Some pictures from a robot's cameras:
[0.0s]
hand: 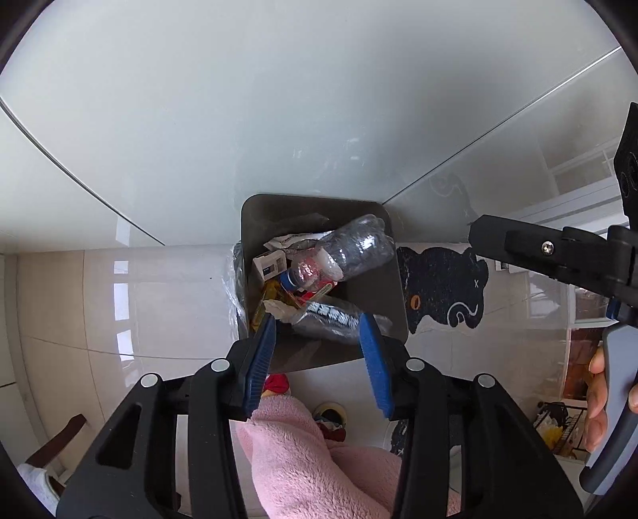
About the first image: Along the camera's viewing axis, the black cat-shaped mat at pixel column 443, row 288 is 759 mm out.
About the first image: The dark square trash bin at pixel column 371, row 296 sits 349 mm from the camera.
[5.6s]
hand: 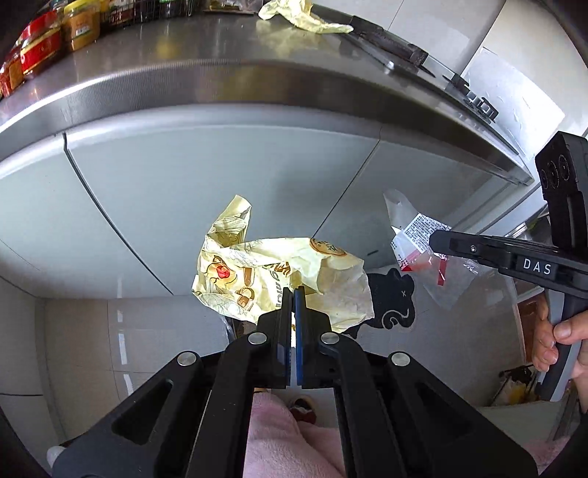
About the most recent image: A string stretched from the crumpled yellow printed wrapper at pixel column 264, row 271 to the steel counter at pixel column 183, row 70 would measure 150 mm.
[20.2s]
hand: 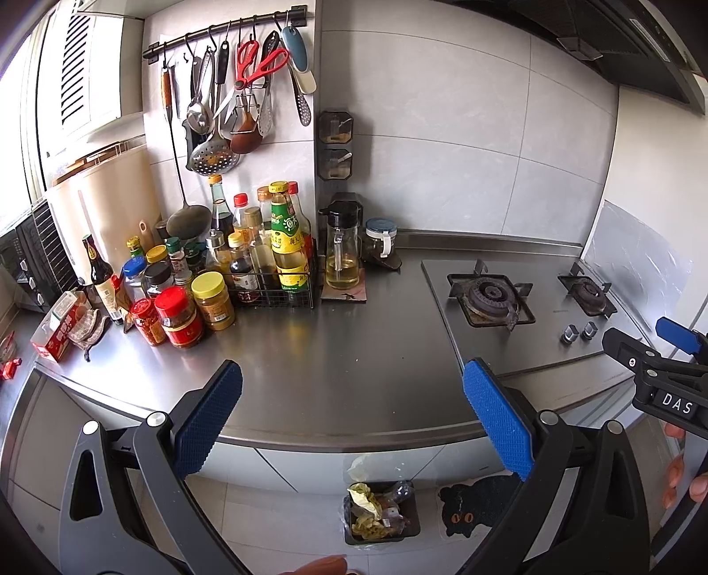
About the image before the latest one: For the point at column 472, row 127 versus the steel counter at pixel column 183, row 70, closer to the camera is the steel counter at pixel column 183, row 70.
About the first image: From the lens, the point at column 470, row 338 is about 777 mm away.
